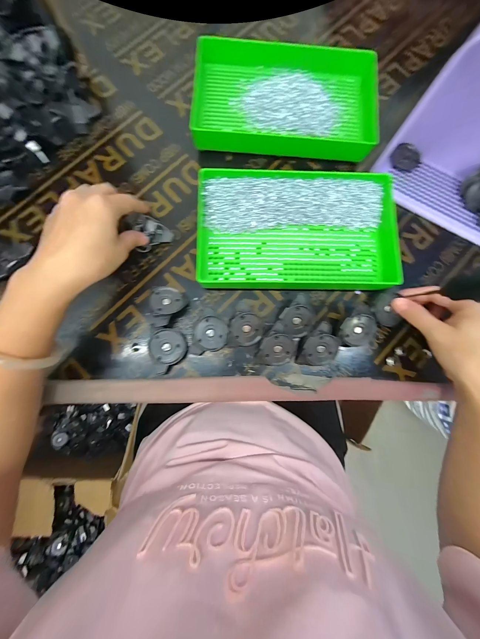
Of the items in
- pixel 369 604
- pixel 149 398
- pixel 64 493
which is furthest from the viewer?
pixel 64 493

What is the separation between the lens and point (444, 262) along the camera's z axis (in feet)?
1.059

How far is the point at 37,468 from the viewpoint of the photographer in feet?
2.315

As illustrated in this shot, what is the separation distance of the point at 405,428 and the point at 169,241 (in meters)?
1.121

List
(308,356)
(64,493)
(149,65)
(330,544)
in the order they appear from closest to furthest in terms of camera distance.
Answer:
(330,544)
(308,356)
(149,65)
(64,493)

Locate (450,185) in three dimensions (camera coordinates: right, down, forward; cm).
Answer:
(30.5, -19.4, 33.8)

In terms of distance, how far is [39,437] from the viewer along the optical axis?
705 millimetres

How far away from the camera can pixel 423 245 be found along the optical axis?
12.87 inches

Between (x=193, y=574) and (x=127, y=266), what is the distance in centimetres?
31.2

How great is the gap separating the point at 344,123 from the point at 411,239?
0.192m

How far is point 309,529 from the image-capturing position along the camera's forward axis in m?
0.208

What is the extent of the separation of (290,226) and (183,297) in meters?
0.169

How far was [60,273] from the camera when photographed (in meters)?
0.195

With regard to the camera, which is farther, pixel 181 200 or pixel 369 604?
pixel 181 200

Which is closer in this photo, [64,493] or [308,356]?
[308,356]

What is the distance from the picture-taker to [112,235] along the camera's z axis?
0.763 feet

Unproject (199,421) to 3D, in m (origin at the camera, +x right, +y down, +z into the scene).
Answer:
(-0.060, 0.152, 0.347)

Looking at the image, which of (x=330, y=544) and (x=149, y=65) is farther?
(x=149, y=65)

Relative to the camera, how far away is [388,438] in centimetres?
97.1

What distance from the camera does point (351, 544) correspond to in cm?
21.1

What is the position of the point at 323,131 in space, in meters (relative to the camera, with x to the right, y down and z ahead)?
(0.118, -0.266, 0.329)

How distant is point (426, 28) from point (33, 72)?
1.956 feet

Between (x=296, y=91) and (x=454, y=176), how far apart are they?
25.9 cm
